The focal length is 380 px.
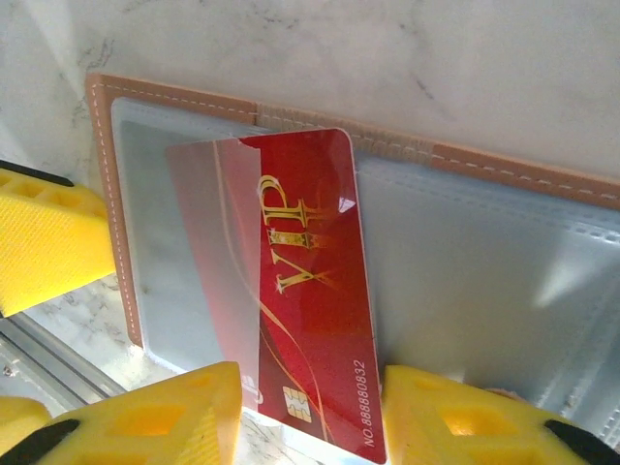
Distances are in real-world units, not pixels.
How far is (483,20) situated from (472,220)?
34 mm

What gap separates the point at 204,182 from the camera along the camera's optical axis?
0.10 metres

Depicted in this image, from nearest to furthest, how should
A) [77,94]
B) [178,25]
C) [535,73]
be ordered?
[535,73] → [178,25] → [77,94]

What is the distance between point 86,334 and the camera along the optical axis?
210 mm

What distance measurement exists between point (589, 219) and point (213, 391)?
0.07 m

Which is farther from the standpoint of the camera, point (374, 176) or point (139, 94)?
point (139, 94)

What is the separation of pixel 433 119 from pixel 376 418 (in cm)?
7.1

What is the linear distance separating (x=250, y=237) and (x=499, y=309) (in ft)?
0.19

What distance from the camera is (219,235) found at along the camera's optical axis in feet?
0.34

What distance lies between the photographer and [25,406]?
75mm

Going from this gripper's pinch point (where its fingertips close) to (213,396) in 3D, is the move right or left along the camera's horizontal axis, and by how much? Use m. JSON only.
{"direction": "left", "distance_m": 0.019}

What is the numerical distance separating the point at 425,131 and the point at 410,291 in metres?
0.03

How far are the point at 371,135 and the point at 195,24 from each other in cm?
5.5

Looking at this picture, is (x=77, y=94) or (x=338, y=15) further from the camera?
(x=77, y=94)

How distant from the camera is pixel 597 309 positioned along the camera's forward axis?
6.6cm

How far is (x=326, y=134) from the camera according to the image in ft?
0.24

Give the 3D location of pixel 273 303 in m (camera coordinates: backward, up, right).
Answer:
(-0.099, -0.018, -0.009)

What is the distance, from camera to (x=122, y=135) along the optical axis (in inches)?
4.32

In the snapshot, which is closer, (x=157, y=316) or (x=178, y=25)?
(x=178, y=25)

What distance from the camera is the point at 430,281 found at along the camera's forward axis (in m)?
0.08

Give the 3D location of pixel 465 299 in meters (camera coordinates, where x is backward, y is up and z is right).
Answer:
(-0.077, -0.013, 0.032)

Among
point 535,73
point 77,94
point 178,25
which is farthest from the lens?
point 77,94

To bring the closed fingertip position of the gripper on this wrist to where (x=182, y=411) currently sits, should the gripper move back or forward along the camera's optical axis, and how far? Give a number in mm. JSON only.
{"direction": "back", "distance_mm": 24}

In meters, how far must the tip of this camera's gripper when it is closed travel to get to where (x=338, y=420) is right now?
0.02

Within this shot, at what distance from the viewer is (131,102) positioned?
0.11 m

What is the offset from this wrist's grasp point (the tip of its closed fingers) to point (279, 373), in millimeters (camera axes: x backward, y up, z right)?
(-14, -3, -9)

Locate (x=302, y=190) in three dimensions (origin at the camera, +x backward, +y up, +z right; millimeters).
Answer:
(-80, 10, -1)
